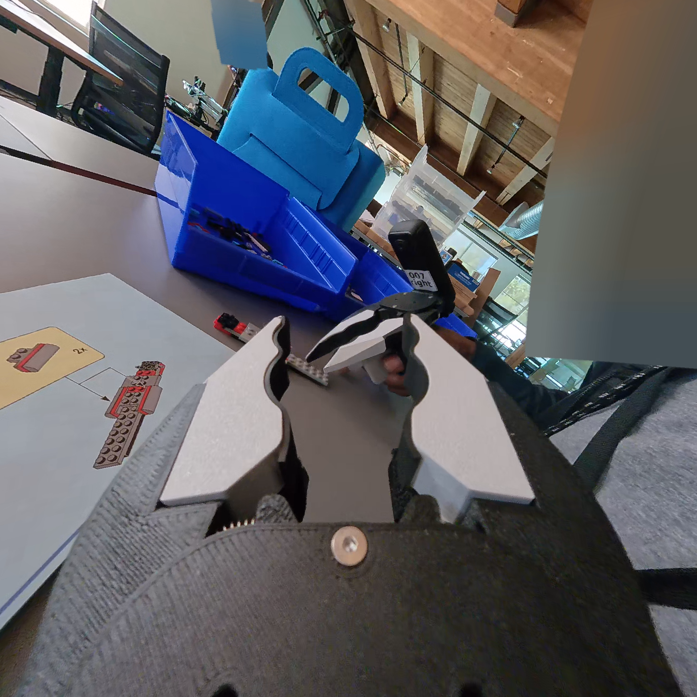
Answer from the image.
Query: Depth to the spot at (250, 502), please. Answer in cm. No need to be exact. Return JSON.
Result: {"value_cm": 7}
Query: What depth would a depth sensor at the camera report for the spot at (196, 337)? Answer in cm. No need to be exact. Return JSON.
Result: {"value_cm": 24}
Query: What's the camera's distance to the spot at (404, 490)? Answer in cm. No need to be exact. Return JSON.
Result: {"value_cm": 24}
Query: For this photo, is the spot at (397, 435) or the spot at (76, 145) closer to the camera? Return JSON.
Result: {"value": "spot at (397, 435)"}
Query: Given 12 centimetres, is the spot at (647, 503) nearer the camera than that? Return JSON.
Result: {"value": false}
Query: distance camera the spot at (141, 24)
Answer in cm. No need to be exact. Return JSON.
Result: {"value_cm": 298}
